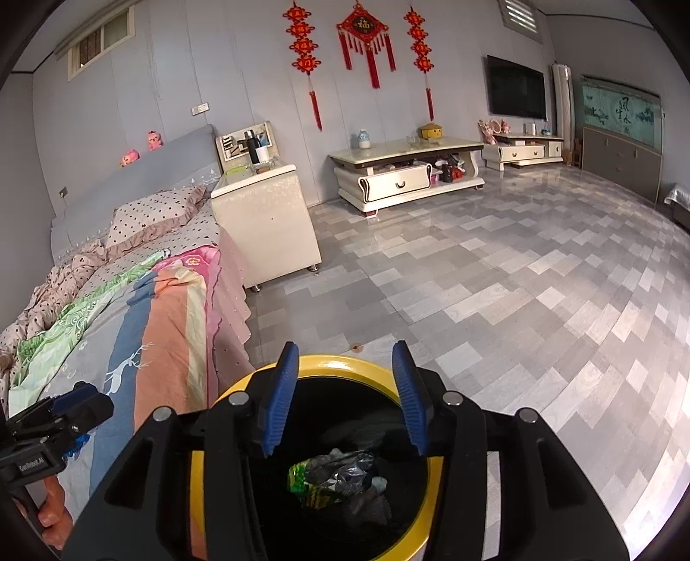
camera proximity the spot at pixel (396,144) vs the bin @ (346,362) = The bin @ (346,362)
the cream TV stand @ (405,177)/the spot at pixel (401,103) farther from lens = The spot at pixel (401,103)
straight-line distance the bin @ (346,362) to the cream TV stand @ (405,177) = 1.89 metres
